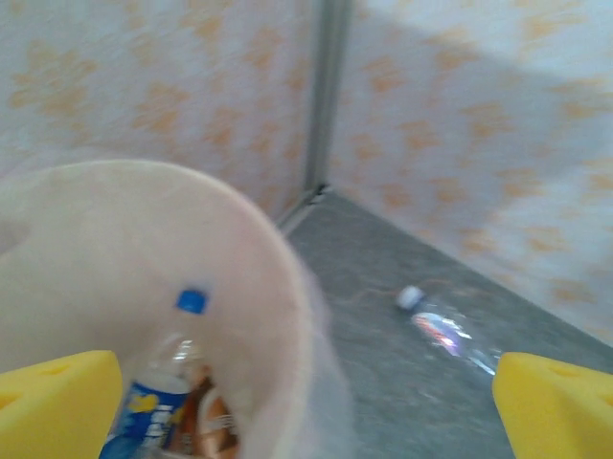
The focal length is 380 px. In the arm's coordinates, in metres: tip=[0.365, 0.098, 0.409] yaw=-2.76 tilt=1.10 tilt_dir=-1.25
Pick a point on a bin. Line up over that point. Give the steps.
Bin: at (240, 220)
Where the gripper would land: (285, 433)
Offset right in the image ≈ -0.034 m
Offset up in the image ≈ 0.140 m
Image right, in the arm's axes = (cos(yaw), sin(yaw)) = (cos(-2.76), sin(-2.76)) = (-0.928, -0.372)
Image up, in the arm's axes = (-sin(yaw), cos(yaw)) = (0.372, -0.928)
Move = offset right × image right + offset up × image up = -0.034 × (-0.928, -0.372) + 0.140 × (0.372, -0.928) = (0.084, -0.117) m
Target = tip + move = (0.365, 0.098) + (0.084, -0.117) = (0.449, -0.019) m
Distance to move = √(0.084² + (-0.117)²) = 0.144 m
Lined up before the move (within 0.02 m)? 0.144 ≥ 0.02, so no
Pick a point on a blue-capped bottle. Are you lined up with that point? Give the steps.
Blue-capped bottle: at (164, 403)
Where the gripper would land: (285, 433)
Offset right in the image ≈ -0.108 m
Offset up in the image ≈ 0.055 m
Image right, in the arm's axes = (cos(yaw), sin(yaw)) = (cos(-2.76), sin(-2.76)) = (-0.928, -0.372)
Image up, in the arm's axes = (-sin(yaw), cos(yaw)) = (0.372, -0.928)
Move = offset right × image right + offset up × image up = -0.108 × (-0.928, -0.372) + 0.055 × (0.372, -0.928) = (0.121, -0.011) m
Target = tip + move = (0.365, 0.098) + (0.121, -0.011) = (0.486, 0.087) m
Distance to move = √(0.121² + (-0.011)²) = 0.121 m
Lined up (within 0.02 m)? 0.121 ≥ 0.02, so no
